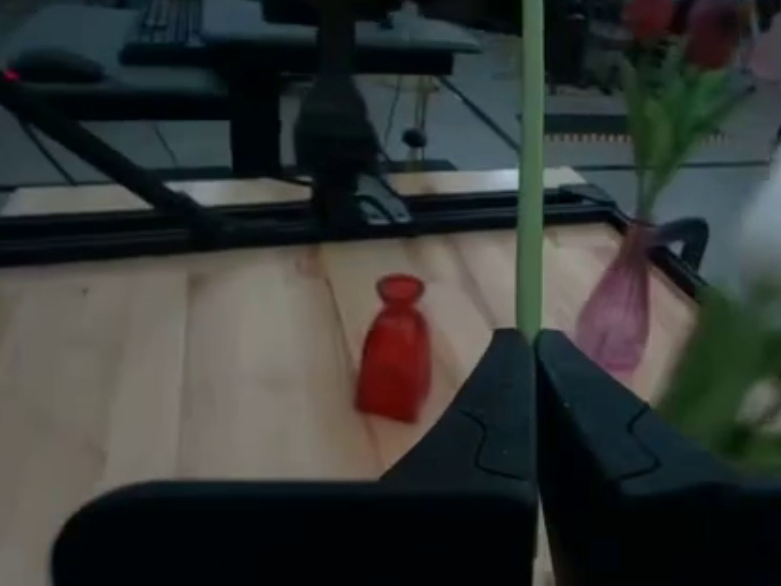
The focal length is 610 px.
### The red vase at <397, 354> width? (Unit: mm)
50 mm.

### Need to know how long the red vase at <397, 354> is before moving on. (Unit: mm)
112 mm.

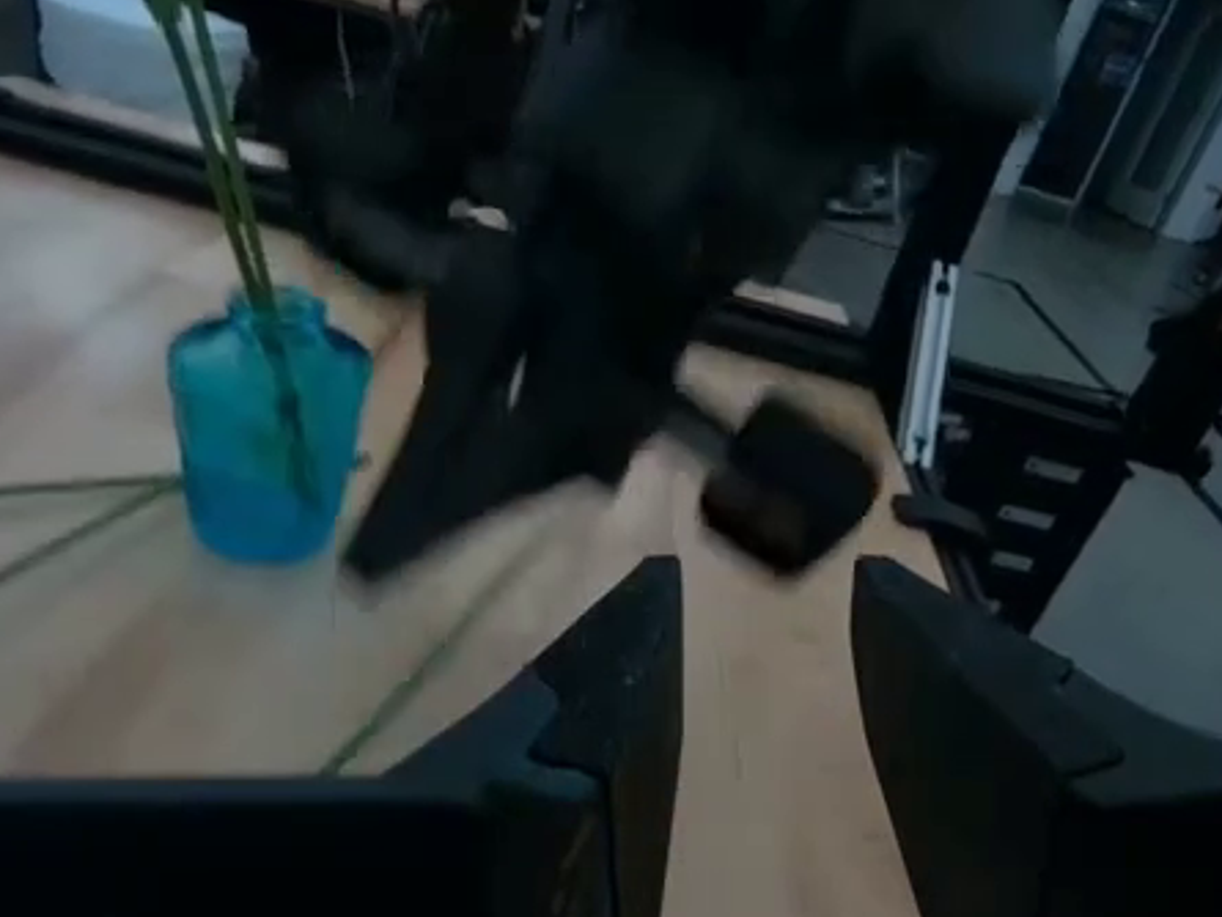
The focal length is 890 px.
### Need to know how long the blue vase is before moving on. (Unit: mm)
97 mm.

